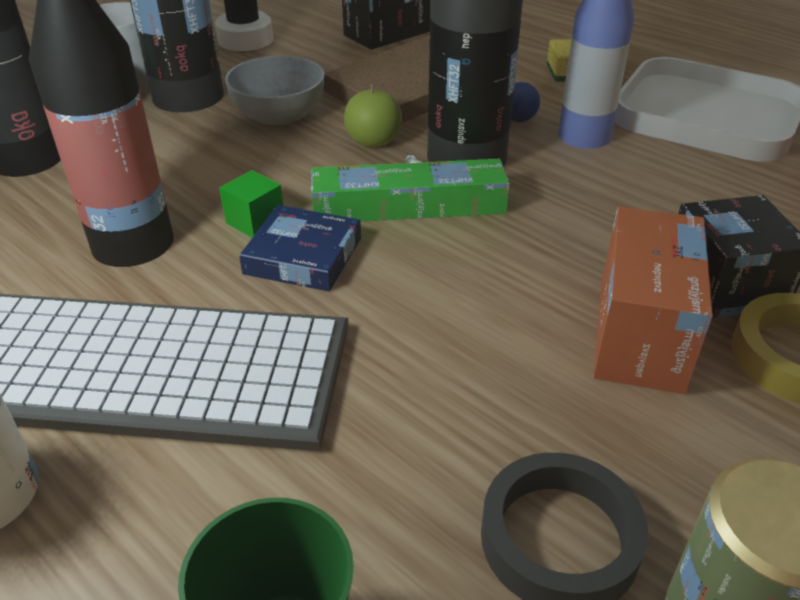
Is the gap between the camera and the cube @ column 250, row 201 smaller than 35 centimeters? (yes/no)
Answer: no
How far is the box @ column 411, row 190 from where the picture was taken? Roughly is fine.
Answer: ~74 centimeters
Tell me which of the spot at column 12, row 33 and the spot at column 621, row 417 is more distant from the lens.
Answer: the spot at column 12, row 33
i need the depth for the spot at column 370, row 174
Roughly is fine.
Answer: ~76 centimeters
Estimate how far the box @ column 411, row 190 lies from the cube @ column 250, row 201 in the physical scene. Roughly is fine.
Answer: ~15 centimeters
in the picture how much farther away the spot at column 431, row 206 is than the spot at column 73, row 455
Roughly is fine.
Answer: ~21 centimeters
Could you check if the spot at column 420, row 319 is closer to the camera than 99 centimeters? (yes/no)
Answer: yes
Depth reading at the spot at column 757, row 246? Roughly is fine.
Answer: ~62 centimeters
